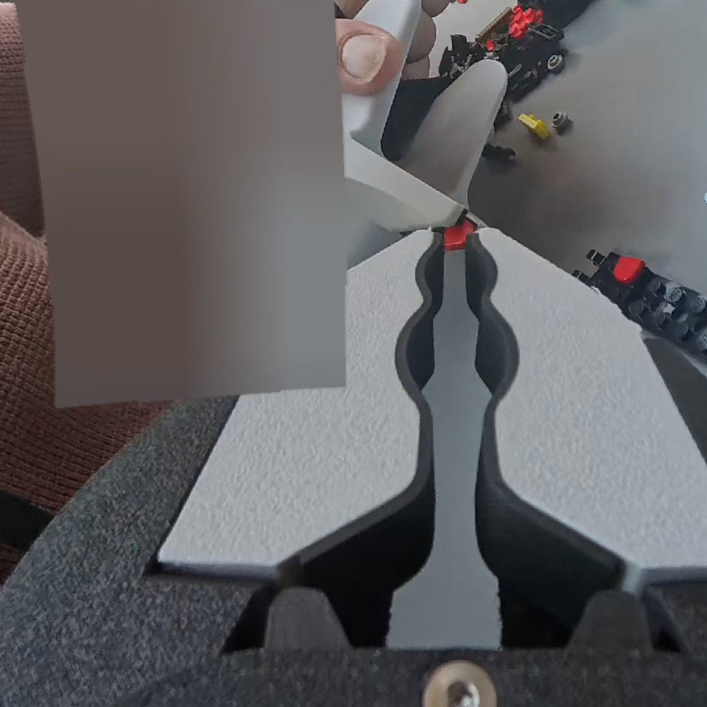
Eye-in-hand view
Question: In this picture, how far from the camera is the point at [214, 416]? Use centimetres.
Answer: 8.6 cm

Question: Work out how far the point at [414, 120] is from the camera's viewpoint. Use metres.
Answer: 0.195 m

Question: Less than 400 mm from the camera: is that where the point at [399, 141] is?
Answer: yes

